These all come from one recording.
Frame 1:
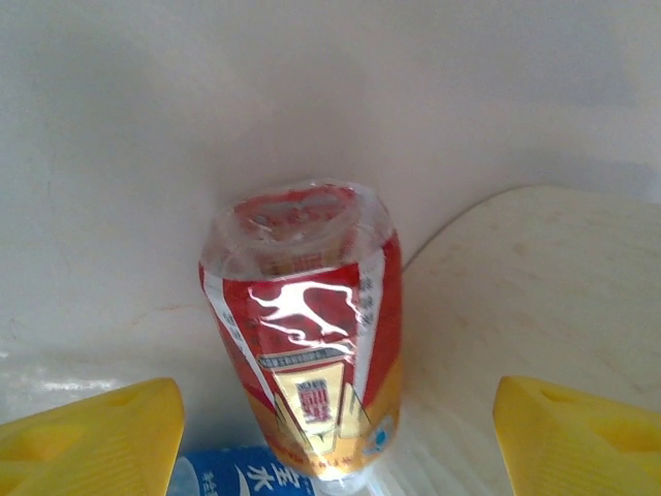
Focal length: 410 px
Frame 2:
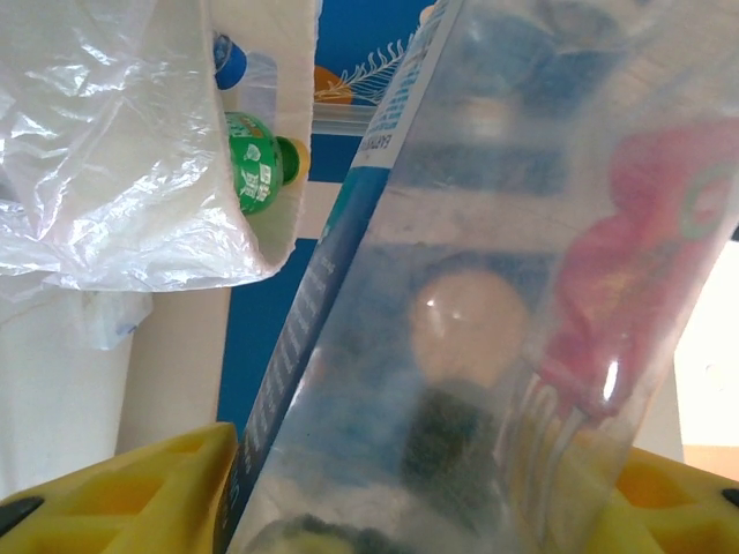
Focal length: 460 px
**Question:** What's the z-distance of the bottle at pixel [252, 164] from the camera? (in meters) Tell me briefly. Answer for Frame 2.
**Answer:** 0.240 m or so.

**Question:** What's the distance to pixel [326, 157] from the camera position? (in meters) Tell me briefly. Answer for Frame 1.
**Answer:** Approximately 0.160 m.

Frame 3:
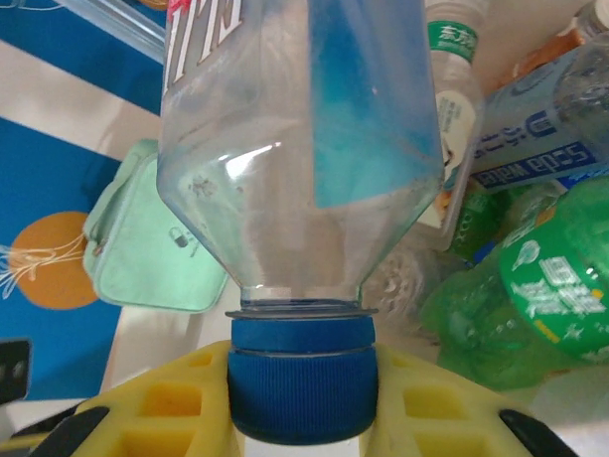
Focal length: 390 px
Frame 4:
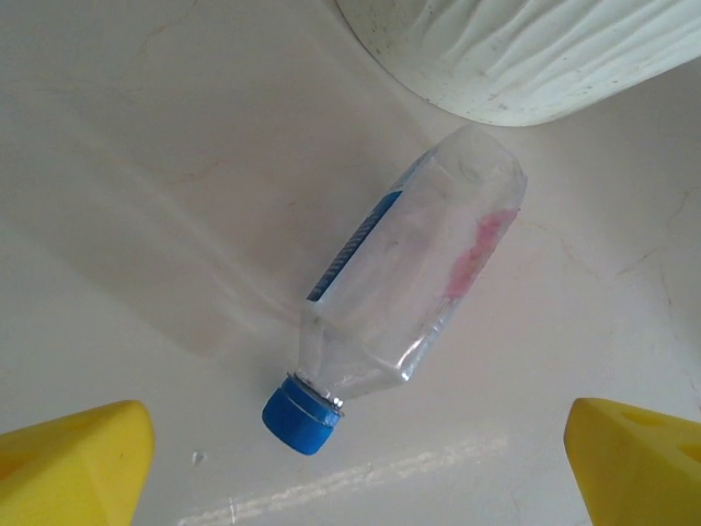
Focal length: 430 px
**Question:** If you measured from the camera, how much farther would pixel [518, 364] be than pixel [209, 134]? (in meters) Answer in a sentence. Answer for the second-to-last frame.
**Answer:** My estimate is 0.091 m.

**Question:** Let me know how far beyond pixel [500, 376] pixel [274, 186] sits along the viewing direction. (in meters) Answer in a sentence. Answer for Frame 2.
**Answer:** Pixel [274, 186] sits 0.195 m further back.

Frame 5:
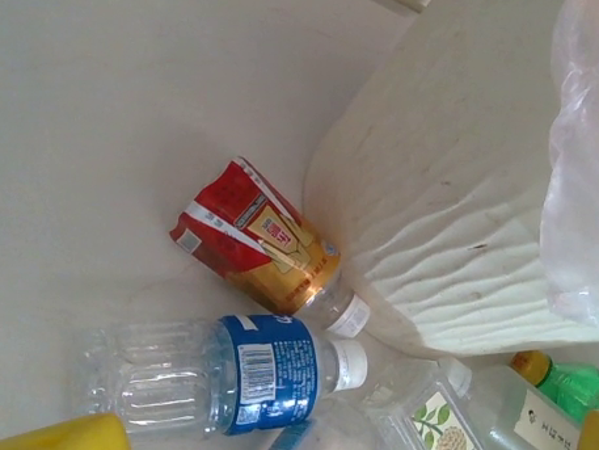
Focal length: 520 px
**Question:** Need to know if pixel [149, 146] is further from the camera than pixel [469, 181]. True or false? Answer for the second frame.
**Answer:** true

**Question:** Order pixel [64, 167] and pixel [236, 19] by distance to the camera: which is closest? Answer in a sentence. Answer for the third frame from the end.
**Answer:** It's pixel [236, 19].

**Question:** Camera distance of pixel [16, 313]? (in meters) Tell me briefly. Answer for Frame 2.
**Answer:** Looks like 0.452 m.

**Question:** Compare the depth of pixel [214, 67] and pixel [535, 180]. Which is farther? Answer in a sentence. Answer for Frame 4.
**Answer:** Pixel [535, 180] is further.

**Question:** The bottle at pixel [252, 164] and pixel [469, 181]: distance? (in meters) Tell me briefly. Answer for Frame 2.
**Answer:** roughly 0.192 m

